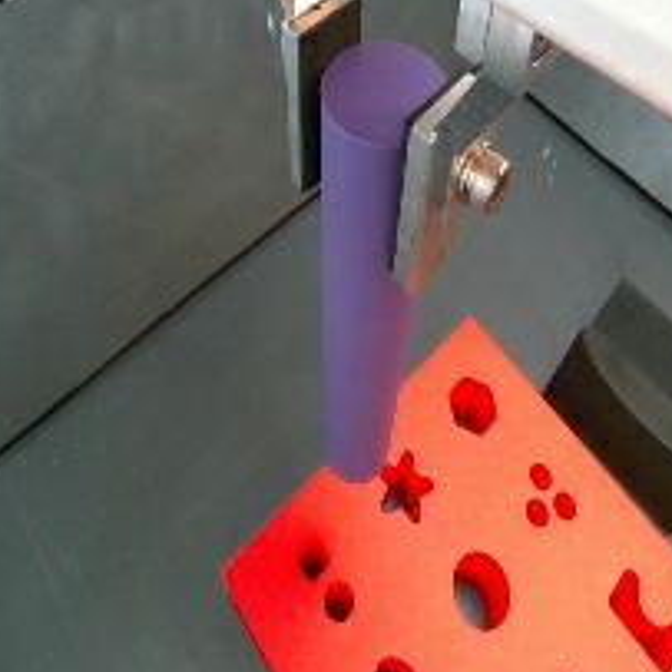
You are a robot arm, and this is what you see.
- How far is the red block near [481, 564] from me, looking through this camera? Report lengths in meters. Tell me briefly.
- The distance between the lens and the red block near [481, 564] is 0.338 m.
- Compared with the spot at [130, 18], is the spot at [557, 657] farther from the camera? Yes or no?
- No
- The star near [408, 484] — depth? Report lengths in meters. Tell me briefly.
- The distance between the lens and the star near [408, 484] is 0.367 m.
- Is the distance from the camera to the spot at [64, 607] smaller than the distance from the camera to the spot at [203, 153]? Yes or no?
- Yes
